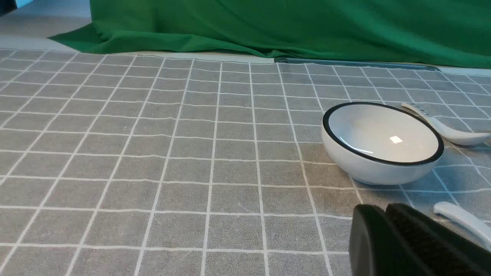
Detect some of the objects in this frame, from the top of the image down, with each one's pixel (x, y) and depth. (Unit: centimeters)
1. green cloth: [456, 33], 62.4 cm
2. white spoon: [462, 138], 41.9 cm
3. white bowl: [374, 143], 37.9 cm
4. white spoon: [456, 213], 31.4 cm

